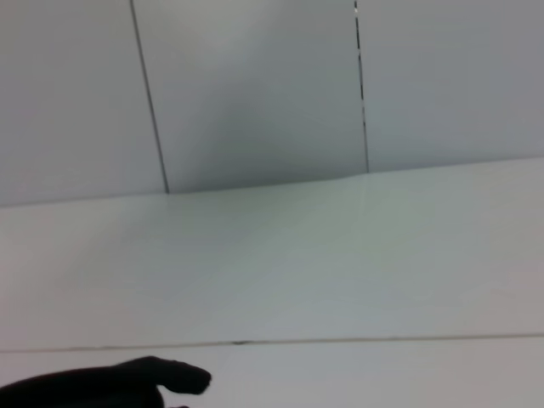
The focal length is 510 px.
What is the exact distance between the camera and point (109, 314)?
1.577 ft

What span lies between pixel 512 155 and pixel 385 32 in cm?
29.2

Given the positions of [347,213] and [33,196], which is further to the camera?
[33,196]

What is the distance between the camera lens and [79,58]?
949 mm

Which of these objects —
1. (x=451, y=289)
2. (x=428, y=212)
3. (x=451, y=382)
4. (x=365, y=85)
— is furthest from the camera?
(x=365, y=85)

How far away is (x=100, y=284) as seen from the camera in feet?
1.861

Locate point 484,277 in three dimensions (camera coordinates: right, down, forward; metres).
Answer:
(0.179, 0.063, 0.450)

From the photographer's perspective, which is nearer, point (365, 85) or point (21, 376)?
point (21, 376)

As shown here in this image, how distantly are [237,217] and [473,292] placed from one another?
0.412 meters

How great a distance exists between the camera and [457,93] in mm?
843

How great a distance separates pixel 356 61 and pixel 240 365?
0.625m

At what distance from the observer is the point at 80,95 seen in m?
0.971

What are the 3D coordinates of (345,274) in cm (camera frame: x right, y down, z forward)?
(6.6, 6.7, 49.7)

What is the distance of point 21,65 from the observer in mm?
976

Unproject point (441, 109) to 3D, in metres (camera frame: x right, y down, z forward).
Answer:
(0.271, -0.159, 0.855)

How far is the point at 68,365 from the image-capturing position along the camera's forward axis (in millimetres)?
398

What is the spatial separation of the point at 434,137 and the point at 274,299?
52.7 cm

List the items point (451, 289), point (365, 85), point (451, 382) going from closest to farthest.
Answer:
point (451, 382)
point (451, 289)
point (365, 85)

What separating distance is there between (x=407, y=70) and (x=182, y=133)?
413 millimetres

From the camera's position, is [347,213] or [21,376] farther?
[347,213]

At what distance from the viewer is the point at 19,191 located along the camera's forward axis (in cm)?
106.1

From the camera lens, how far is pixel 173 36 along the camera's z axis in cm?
90.2

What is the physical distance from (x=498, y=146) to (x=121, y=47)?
0.673 meters
